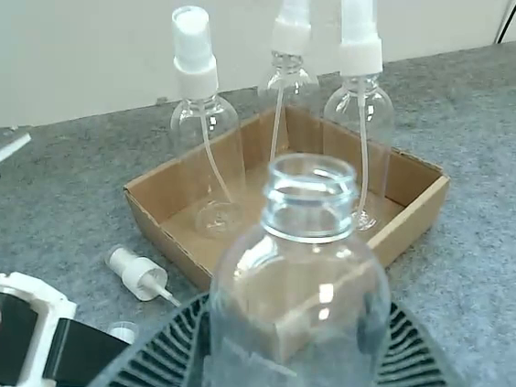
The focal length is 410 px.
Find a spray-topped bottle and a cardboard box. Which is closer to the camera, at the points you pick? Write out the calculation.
Spray-topped bottle: pixel (360, 107), depth: about 23.3 cm
Cardboard box: pixel (156, 197), depth: about 28.6 cm
Depths: 23.3 < 28.6
Closer: spray-topped bottle
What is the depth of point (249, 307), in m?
0.102
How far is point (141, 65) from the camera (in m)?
0.406
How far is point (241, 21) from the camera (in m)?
0.401
